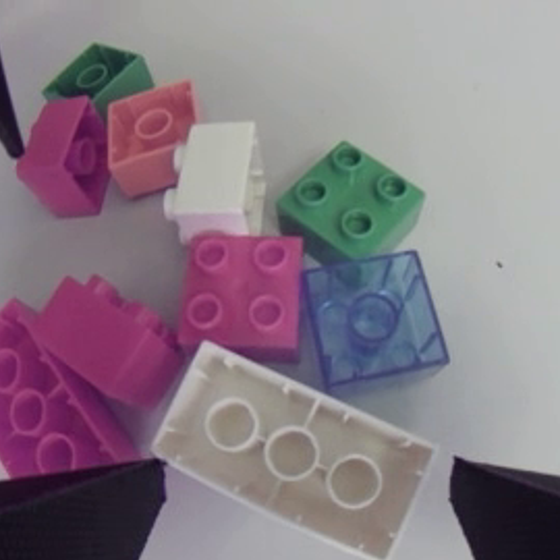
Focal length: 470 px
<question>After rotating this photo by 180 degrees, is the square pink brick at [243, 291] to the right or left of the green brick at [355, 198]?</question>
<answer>right</answer>
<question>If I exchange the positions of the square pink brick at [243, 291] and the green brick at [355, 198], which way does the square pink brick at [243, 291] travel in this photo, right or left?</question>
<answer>right</answer>
